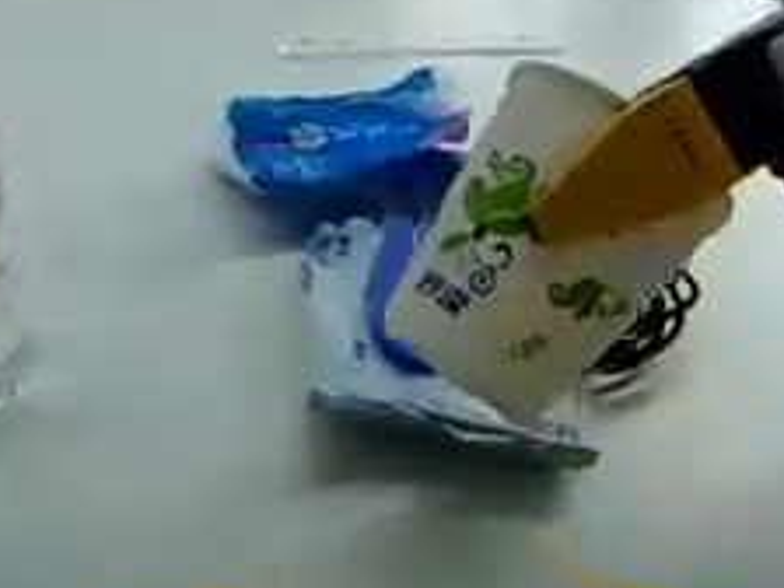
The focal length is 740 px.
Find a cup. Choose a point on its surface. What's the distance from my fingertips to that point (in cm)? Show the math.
Where the fingertips would meet: at (419, 563), depth ≈ 12.4 cm
Cup: at (509, 316), depth ≈ 17.9 cm
Forward = object depth − fingertip depth = 17.9 − 12.4 = 5.5 cm
Right of the fingertips ≈ 2.1 cm
Down from the fingertips ≈ -4.1 cm
Total distance = √(forward² + right² + down²) = √(5.5² + 2.1² + (-4.1)²) = 7.2 cm
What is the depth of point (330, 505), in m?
0.239
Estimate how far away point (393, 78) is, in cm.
57.1
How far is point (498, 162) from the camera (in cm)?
18.4
